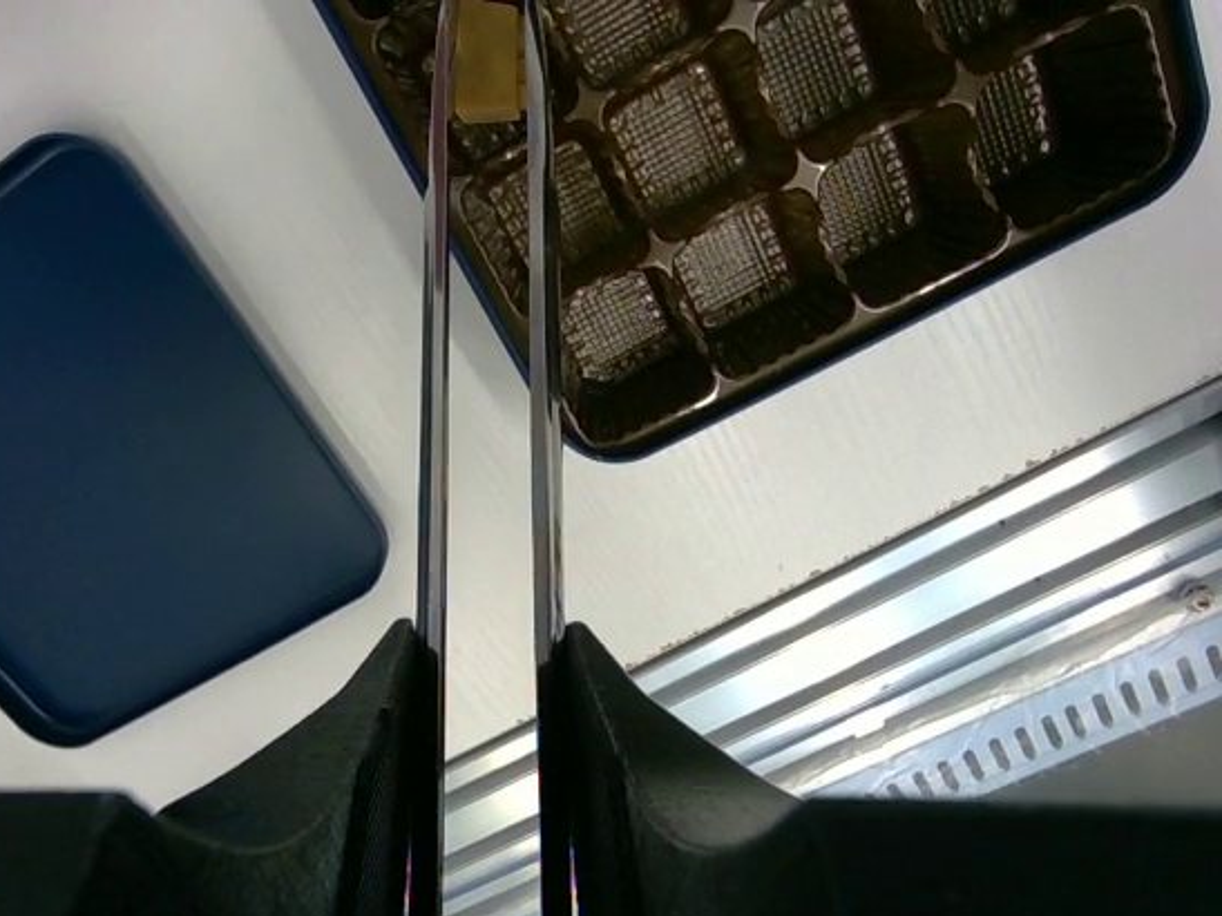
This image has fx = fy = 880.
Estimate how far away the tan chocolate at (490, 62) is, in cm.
13.6
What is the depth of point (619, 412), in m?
0.276
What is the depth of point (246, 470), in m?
0.326
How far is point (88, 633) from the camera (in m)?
0.360
